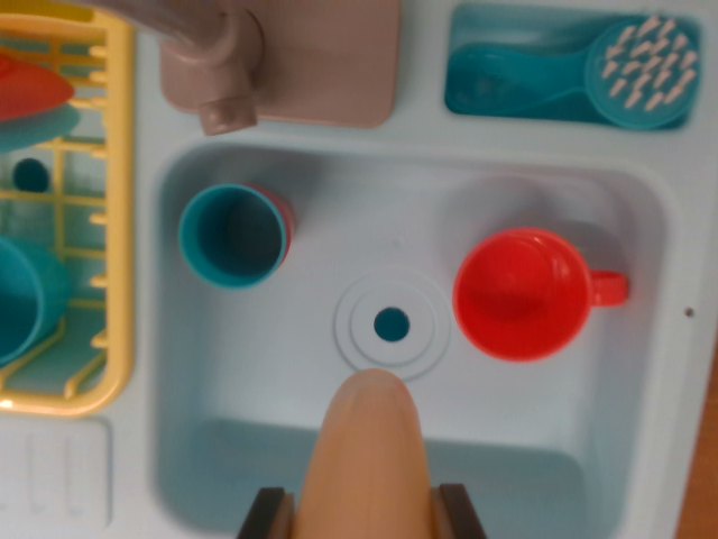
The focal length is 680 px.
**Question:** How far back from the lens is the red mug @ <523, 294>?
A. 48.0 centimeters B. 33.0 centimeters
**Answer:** B

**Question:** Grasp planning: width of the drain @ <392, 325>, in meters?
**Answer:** 0.018 meters

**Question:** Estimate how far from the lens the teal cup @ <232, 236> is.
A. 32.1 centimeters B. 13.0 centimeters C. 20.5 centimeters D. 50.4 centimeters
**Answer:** A

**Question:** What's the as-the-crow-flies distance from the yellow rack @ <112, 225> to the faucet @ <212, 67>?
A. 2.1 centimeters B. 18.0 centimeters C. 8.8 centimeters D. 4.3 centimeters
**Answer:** C

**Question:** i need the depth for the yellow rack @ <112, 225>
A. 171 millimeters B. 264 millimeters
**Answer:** B

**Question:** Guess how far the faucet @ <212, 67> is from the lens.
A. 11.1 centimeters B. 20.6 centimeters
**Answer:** B

